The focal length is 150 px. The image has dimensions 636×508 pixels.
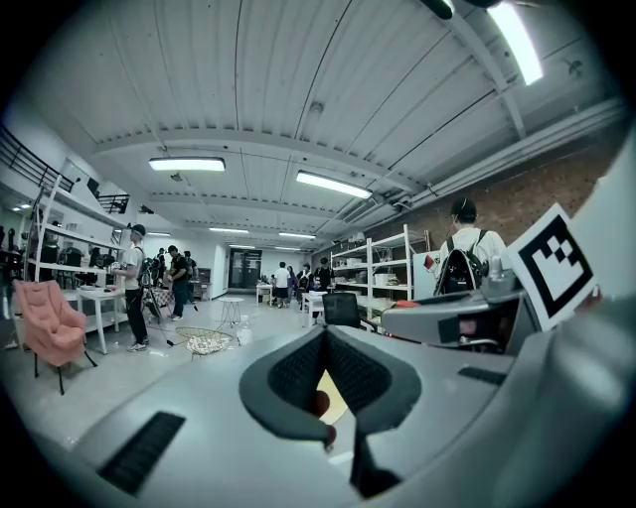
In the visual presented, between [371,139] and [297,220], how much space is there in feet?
10.413

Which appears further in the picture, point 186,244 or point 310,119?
point 186,244

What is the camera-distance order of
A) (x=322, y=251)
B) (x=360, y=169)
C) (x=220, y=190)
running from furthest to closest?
1. (x=322, y=251)
2. (x=220, y=190)
3. (x=360, y=169)

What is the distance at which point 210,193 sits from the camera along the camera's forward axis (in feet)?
9.235

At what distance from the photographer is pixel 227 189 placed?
8.879ft

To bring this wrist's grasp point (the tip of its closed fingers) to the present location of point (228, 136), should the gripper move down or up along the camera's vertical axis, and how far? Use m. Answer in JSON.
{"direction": "up", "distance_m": 1.439}

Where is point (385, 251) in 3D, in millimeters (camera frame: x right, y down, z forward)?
(1507, -20, 3280)

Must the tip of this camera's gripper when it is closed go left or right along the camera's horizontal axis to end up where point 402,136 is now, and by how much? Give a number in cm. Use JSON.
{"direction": "right", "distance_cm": 104.3}

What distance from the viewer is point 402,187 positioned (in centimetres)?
223.8

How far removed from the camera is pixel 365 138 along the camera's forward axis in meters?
1.594

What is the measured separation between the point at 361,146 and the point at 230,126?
1697mm

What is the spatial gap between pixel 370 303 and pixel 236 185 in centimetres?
350.6

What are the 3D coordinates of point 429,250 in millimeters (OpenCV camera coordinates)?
(1901, -32, 2248)

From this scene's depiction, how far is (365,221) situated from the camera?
149.28 inches

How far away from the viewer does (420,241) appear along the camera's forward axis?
2.457 m

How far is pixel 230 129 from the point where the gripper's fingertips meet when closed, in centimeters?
229.3

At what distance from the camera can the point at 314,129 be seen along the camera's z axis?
4.960ft

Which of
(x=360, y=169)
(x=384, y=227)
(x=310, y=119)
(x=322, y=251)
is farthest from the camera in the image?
(x=322, y=251)

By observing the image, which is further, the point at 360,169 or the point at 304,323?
the point at 304,323

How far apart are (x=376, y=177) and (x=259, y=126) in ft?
5.750

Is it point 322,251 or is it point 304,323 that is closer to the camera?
point 304,323

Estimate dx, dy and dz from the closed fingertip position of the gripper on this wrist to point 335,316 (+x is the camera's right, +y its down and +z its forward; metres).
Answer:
(0.185, 0.719, 1.618)

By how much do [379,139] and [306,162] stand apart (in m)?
1.089

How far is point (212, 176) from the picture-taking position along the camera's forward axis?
2.246m

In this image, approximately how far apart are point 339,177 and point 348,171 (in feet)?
0.681

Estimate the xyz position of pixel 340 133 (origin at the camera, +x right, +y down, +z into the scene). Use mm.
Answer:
(258, -1469, 1554)

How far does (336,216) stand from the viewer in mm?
3766
